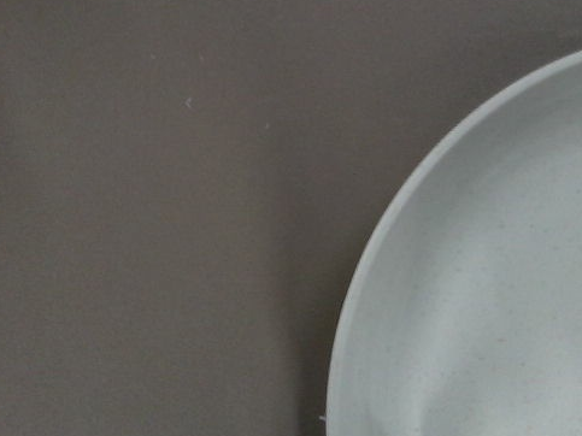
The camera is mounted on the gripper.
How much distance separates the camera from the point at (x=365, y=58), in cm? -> 16.3 cm
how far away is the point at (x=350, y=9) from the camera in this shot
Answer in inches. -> 6.4 in
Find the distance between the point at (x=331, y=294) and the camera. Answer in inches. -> 6.5 in
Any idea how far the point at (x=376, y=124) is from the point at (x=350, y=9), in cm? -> 3.5 cm
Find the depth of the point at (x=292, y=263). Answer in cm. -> 16.5 cm
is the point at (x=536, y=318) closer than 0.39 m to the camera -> yes
